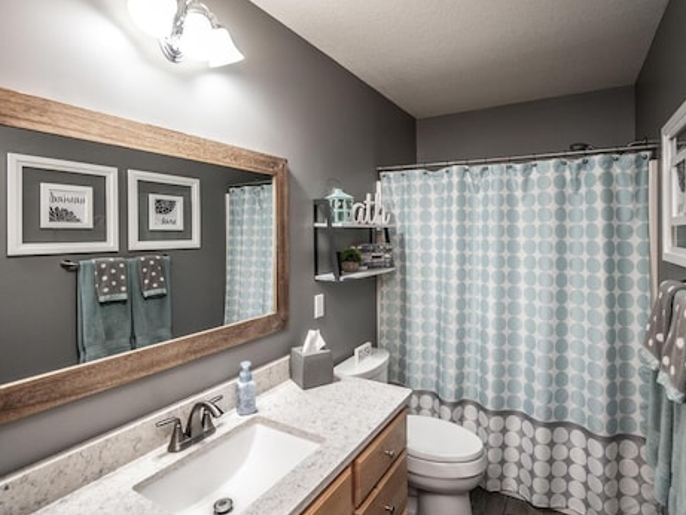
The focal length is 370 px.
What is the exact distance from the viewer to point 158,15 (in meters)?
1.18

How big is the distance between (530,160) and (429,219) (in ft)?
2.26

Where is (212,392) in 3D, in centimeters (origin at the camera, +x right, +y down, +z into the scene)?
(-47, 49, 139)

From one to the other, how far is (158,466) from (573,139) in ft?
9.62

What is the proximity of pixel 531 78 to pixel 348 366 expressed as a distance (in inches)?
81.5

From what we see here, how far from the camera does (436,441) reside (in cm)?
190

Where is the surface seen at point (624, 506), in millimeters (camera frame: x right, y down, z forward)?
(1462, 1292, 1823)

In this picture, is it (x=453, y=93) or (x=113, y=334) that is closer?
(x=113, y=334)

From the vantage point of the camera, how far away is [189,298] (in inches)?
54.2

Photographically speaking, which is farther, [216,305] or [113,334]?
[216,305]

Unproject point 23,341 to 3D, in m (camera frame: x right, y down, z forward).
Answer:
(-0.79, 0.21, 0.99)

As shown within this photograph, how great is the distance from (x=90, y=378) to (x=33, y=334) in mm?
185

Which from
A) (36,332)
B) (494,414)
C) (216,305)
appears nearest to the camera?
(36,332)

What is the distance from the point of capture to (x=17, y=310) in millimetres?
981

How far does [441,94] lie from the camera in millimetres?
2543

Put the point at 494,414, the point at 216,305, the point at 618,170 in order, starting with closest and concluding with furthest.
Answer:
the point at 216,305
the point at 618,170
the point at 494,414

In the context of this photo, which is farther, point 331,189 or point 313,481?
point 331,189

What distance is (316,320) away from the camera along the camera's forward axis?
197cm

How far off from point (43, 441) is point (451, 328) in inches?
76.5

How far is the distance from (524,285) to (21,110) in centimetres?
221

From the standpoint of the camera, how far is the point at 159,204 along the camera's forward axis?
129 cm

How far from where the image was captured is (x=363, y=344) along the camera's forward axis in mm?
2334

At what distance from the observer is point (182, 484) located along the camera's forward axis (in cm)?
116
